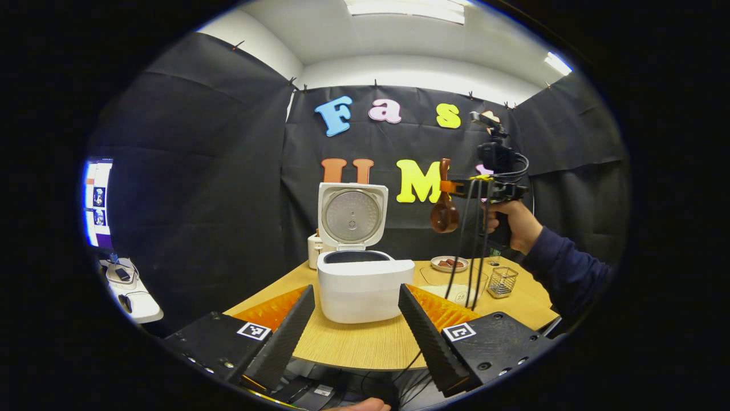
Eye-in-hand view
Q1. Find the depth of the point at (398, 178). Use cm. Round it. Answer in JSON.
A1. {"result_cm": 105}

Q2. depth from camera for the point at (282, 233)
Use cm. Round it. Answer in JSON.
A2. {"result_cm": 100}

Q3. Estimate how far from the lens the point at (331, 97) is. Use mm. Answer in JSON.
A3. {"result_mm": 1038}

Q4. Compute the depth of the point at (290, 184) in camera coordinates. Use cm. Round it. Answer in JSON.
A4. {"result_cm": 101}

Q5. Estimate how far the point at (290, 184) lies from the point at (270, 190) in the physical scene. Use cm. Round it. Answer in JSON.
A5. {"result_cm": 13}

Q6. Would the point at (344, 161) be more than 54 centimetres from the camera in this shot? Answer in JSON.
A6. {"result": true}

